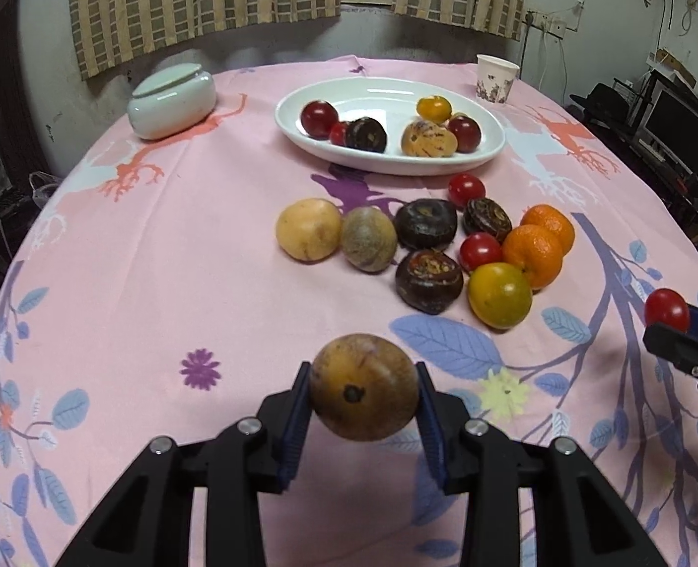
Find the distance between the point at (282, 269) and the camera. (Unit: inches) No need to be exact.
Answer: Approximately 8 inches.
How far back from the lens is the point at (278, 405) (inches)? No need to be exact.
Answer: Approximately 4 inches.
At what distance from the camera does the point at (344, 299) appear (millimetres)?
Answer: Approximately 189 millimetres.
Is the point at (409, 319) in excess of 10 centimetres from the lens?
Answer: Yes.
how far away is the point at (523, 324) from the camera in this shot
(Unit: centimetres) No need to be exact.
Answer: Approximately 18 centimetres.
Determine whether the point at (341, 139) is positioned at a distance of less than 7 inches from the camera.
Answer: No.
